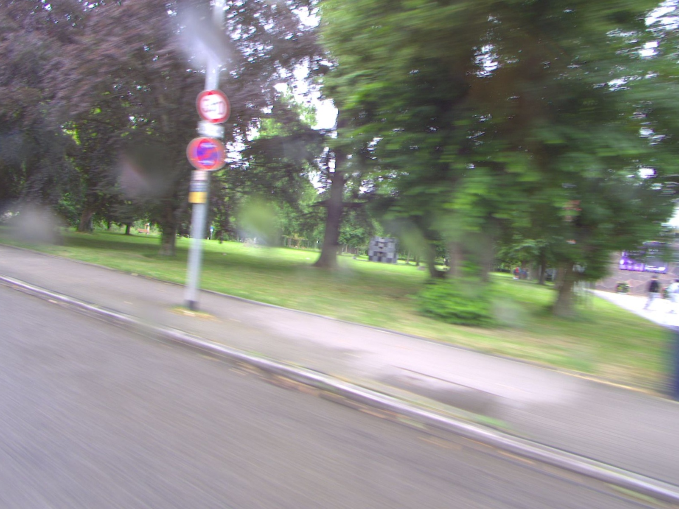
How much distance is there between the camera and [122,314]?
24.8 ft

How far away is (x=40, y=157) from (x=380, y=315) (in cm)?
2122

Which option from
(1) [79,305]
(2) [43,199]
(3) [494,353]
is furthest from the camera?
(2) [43,199]

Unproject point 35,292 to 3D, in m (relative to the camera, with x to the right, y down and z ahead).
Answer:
(-6.64, 0.81, 9.49)

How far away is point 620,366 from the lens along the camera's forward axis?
6650mm

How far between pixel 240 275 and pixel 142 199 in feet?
18.6

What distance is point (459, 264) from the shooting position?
9.62 metres

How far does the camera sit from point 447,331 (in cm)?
792

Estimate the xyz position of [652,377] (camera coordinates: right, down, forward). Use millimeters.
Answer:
(4744, 1794, 6067)

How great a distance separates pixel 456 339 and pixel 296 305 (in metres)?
3.83

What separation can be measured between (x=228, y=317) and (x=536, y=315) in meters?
8.55

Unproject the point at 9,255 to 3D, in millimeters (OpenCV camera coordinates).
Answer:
(-11222, 58, 14867)

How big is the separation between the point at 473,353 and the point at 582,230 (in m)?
7.16

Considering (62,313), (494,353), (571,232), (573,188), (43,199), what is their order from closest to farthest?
(494,353) → (62,313) → (573,188) → (571,232) → (43,199)

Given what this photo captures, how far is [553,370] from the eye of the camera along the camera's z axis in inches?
244

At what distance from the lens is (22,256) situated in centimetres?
1489

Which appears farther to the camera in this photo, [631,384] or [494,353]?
[494,353]

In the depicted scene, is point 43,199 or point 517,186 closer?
point 517,186

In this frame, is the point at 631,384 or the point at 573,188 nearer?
the point at 631,384

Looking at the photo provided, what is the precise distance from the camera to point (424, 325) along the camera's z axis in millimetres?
8295

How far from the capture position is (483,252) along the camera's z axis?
9.53 metres

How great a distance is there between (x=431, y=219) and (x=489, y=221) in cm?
363

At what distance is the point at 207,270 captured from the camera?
1549cm
